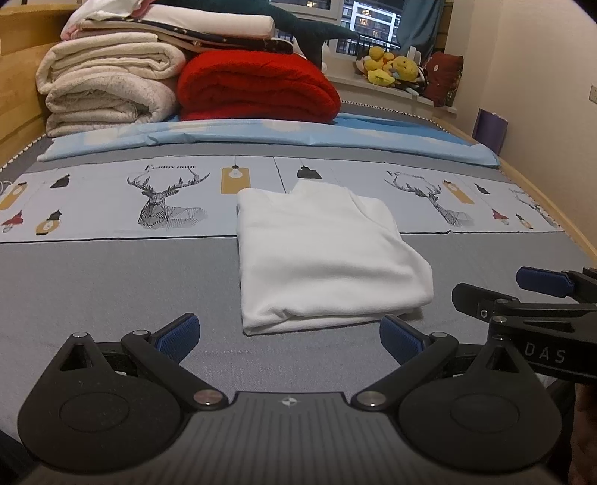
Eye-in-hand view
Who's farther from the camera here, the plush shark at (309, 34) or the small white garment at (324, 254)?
plush shark
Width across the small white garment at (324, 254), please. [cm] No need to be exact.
22
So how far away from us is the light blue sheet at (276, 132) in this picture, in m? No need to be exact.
0.78
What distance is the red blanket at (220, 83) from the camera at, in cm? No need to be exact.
76
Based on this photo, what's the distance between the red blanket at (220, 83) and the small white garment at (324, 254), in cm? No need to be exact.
74
